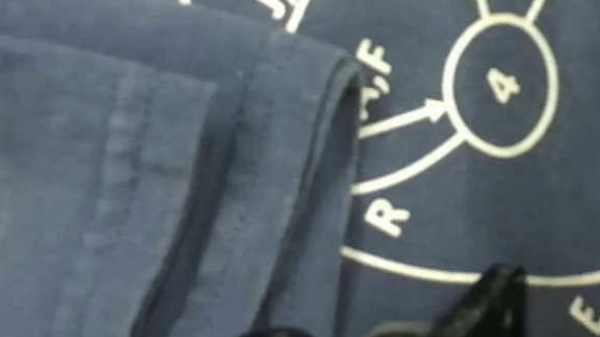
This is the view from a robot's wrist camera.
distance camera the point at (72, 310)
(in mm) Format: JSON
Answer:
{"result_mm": 154}
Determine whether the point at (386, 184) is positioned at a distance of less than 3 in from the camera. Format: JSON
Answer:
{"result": false}
